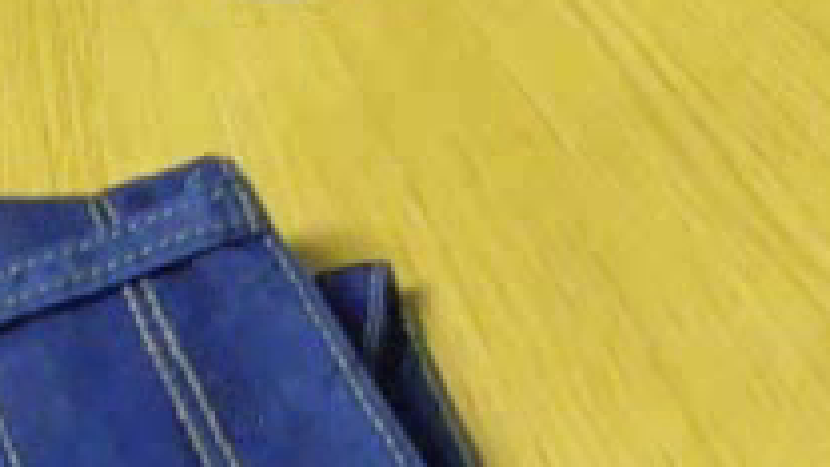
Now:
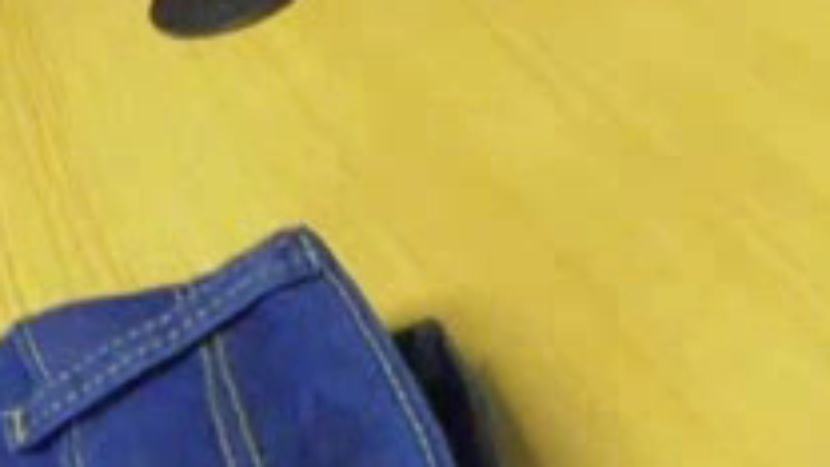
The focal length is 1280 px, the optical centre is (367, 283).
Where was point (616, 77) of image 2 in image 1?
[699, 90]
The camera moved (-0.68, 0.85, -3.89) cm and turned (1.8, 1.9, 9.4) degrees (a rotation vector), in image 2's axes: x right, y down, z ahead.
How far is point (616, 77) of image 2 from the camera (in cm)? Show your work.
Same point in image 1: (699, 90)
Lens distortion: too large to triangulate
Depth ≈ 31.7 cm
